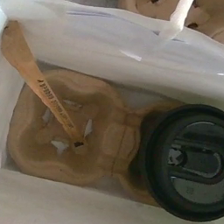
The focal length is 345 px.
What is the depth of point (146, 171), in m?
0.257
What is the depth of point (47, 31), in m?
0.170
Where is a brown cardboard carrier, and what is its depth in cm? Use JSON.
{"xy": [61, 136], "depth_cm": 36.9}
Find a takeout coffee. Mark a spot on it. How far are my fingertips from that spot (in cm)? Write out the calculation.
Where the fingertips would meet: pixel (109, 213), depth ≈ 9.3 cm
Takeout coffee: pixel (197, 161), depth ≈ 25.3 cm
Forward = object depth - fingertip depth = 25.3 - 9.3 = 16.0 cm
Right of the fingertips ≈ 6.7 cm
Down from the fingertips ≈ 2.2 cm
Distance = sqrt(forward^2 + right^2 + down^2) = sqrt(16.0^2 + 6.7^2 + 2.2^2) = 17.5 cm
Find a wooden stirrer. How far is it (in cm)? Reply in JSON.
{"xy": [38, 84], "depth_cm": 21.6}
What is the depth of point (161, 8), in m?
0.358
